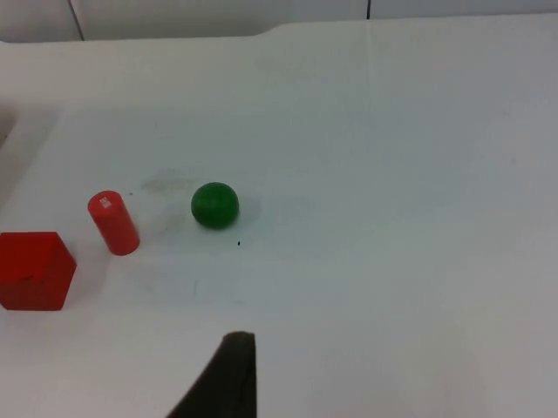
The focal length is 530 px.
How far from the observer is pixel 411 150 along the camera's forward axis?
0.56 m

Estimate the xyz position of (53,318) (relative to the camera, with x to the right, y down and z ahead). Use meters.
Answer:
(-0.188, 0.079, 0.450)

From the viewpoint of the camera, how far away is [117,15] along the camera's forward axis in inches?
29.19

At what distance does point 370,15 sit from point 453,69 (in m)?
0.15

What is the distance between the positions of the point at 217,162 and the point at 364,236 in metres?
0.18

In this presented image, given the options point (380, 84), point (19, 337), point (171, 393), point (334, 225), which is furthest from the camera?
point (380, 84)

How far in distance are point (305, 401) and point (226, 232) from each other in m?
0.18

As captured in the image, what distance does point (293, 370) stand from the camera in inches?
15.99

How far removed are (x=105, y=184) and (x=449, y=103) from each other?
38.9cm

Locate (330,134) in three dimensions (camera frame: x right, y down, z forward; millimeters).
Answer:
(57, -99, 584)

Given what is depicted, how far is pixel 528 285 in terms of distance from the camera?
0.44 metres

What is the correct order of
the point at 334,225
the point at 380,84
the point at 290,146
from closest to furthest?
the point at 334,225 < the point at 290,146 < the point at 380,84

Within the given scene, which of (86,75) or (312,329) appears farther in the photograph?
(86,75)

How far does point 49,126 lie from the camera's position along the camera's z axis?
618mm

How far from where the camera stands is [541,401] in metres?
0.38

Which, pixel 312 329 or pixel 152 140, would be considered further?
pixel 152 140

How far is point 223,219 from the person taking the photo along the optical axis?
487mm

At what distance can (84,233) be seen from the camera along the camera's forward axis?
1.673 feet

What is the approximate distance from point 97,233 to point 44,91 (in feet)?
0.86

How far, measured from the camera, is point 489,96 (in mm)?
612

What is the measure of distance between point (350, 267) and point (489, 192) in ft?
0.54

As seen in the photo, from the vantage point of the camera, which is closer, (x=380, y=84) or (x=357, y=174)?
(x=357, y=174)

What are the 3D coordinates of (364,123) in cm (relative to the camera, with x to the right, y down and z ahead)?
(9.7, -11.3, 59.4)
